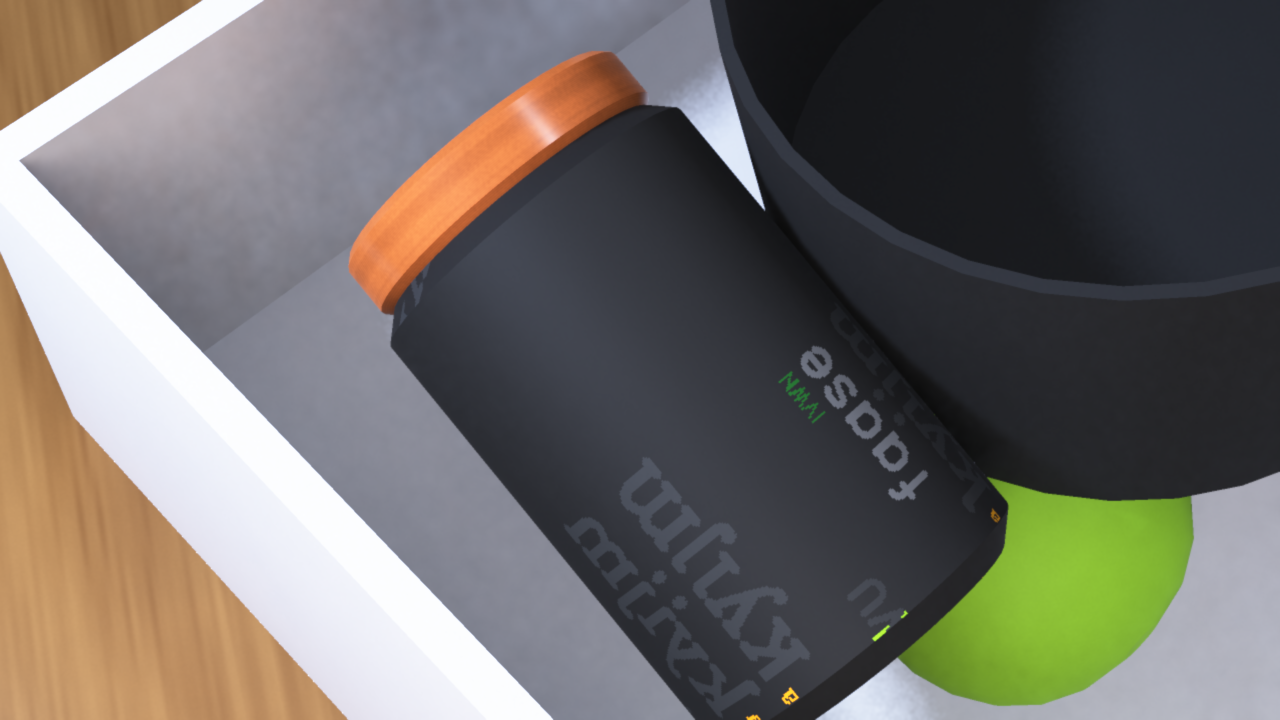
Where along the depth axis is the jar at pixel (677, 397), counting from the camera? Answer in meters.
About 0.398 m
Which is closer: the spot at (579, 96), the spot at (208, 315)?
The spot at (579, 96)
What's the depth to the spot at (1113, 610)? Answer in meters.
About 0.465 m
